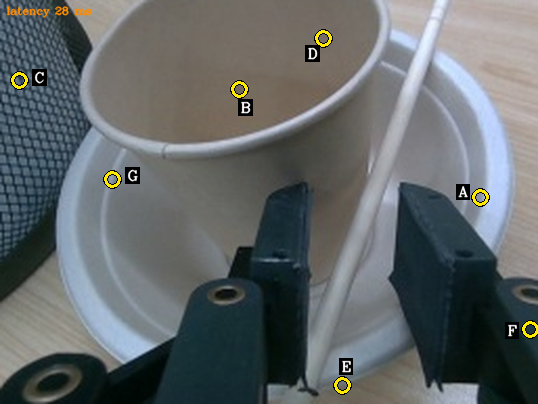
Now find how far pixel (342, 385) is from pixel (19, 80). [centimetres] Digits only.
15.3

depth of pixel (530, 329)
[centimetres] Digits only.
5.8

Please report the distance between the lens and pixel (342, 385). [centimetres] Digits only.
14.0

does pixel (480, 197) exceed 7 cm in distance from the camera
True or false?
true

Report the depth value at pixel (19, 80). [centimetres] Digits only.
17.1

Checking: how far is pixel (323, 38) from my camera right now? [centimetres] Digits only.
13.5

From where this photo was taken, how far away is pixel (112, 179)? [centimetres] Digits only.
16.2

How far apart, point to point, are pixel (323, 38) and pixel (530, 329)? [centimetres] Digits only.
10.4

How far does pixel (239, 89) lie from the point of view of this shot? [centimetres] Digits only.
15.3

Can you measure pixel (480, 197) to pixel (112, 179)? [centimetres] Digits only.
12.0

